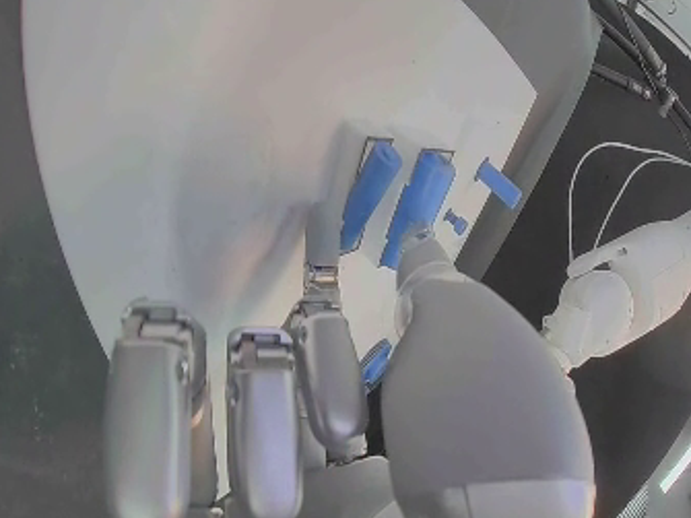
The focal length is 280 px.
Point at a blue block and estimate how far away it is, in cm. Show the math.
Position in the image: (419, 205)
Edge pixels: (399, 204), (433, 219)
Span in the image = √((433 − 399)² + (219 − 204)²) = 37 px
Actual span ≈ 2.1 cm
Depth = focal length × actual span / span in the image = 280 × 2.1 / 37 = 15.9 cm
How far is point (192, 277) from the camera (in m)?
0.101
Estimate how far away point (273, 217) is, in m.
0.117
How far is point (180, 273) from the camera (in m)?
0.095
